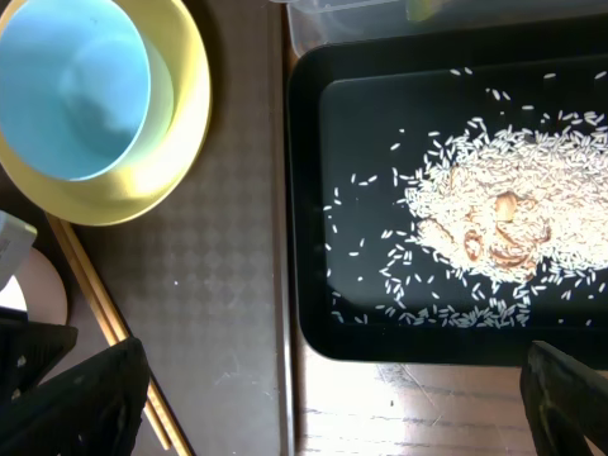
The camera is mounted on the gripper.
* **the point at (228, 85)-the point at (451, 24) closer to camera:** The point at (451, 24).
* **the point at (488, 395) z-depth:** 27 centimeters.
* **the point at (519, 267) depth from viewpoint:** 25 centimeters.
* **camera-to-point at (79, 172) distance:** 29 centimeters.
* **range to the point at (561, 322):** 25 centimeters.
